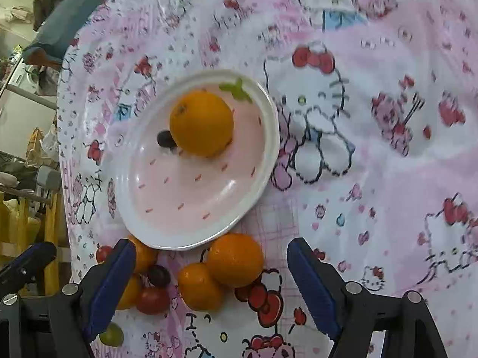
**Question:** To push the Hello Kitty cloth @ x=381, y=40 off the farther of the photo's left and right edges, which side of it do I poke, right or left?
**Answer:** Right.

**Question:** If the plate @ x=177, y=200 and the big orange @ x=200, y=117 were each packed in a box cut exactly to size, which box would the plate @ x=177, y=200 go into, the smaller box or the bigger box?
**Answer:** The bigger box.

